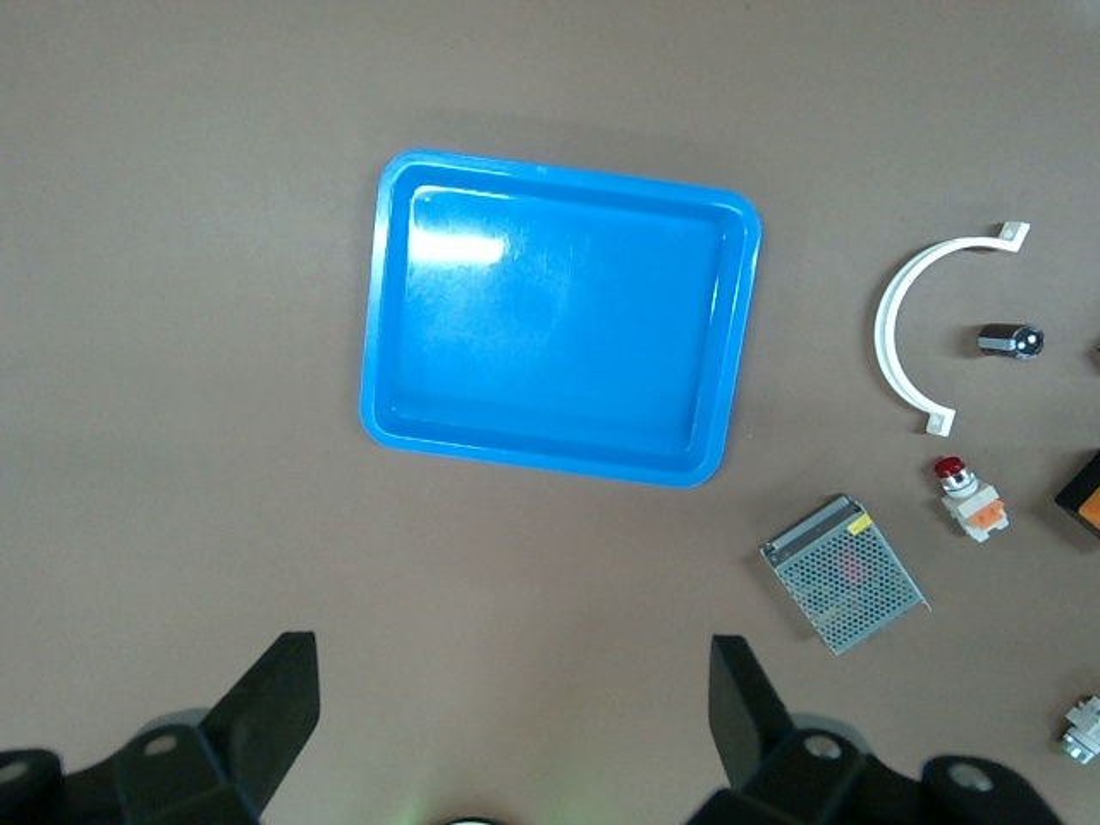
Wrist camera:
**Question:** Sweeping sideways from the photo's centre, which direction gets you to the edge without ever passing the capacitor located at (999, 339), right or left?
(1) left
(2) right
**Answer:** 1

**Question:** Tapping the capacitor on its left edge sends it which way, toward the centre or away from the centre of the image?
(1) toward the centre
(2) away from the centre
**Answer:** 2

